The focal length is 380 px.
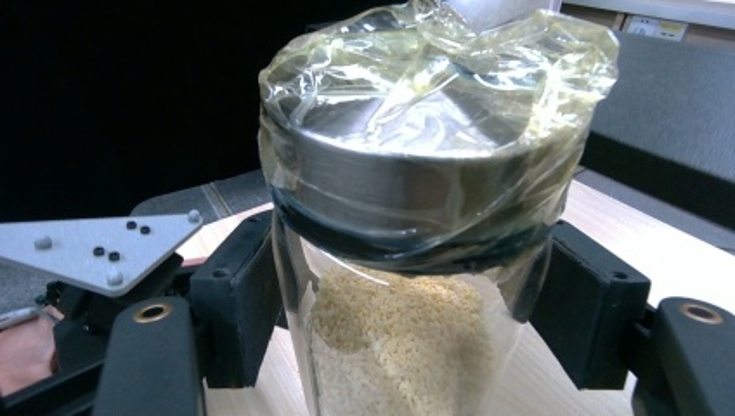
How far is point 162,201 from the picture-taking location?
1.458 metres

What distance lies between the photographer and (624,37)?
0.274m

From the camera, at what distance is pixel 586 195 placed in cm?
49.6

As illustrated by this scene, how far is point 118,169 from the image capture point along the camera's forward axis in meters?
1.133

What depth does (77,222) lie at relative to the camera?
0.173 meters

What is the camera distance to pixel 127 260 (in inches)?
6.54

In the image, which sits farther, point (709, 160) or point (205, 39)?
point (205, 39)

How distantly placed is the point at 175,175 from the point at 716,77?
1.340 metres

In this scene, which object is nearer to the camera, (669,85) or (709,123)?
(709,123)

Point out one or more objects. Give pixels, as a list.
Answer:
- grain jar [408,260]

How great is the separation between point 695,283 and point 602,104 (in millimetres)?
332

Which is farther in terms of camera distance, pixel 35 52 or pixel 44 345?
pixel 35 52

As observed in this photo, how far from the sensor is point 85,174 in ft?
3.557

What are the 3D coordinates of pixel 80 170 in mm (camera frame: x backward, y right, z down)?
(-1072, -821, -112)

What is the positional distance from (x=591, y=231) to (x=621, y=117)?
0.328 meters

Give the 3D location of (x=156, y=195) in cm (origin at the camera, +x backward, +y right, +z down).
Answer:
(-125.5, -70.2, -4.9)

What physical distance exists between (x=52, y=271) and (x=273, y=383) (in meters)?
0.179

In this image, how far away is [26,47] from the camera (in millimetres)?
864
